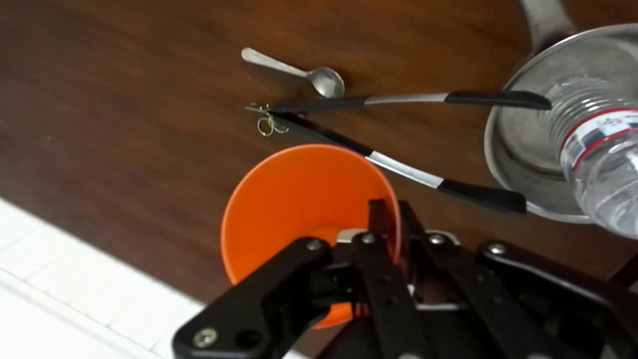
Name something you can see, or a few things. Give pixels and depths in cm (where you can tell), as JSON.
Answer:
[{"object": "spoon", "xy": [302, 73], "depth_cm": 40.7}, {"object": "cup", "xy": [294, 199]}]

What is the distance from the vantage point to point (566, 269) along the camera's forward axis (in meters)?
0.108

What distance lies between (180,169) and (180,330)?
50.0 centimetres

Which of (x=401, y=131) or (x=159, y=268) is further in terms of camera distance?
(x=159, y=268)

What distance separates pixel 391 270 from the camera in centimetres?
10.1

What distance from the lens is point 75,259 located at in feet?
2.389

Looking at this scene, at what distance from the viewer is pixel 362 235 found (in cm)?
13.1

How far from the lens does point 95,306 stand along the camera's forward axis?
2.230 ft

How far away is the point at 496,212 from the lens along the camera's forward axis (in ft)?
1.338

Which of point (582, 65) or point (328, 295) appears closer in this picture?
point (328, 295)

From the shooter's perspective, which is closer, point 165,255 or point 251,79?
point 251,79

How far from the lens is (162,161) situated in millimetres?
554

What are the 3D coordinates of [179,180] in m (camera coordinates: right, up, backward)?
(-0.217, 0.001, -0.561)

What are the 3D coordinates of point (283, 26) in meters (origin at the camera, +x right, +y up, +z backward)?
(-0.040, 0.166, -0.393)

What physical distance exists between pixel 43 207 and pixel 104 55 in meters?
0.416

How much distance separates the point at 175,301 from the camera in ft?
2.321

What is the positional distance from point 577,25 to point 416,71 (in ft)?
0.447

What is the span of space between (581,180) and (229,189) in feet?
1.398
